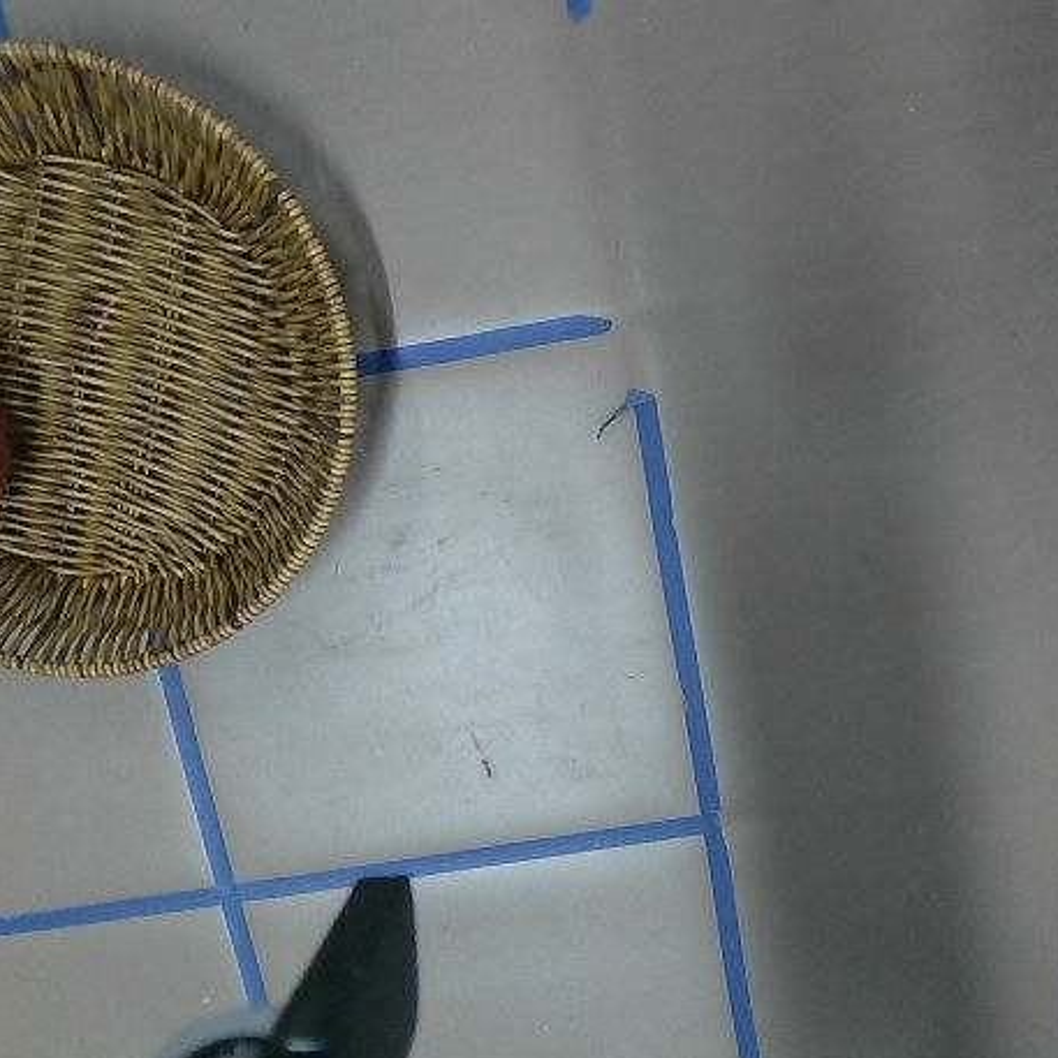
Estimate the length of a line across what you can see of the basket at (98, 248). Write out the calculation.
Actual size ≈ 24.1 cm
Opposite edges: (120, 63), (120, 672)
Size in pixels = 672 − 63 = 609 px
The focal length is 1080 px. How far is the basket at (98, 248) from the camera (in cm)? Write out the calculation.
Depth = focal length × actual size ÷ size in pixels = 1080 × 24.1 ÷ 609 = 42.7 cm
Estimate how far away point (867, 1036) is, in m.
0.529
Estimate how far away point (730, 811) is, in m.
0.503
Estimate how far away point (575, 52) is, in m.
0.427
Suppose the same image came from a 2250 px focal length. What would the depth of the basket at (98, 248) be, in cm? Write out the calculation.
Depth = focal length × actual size ÷ size in pixels = 2250 × 24.1 ÷ 609 = 89.0 cm
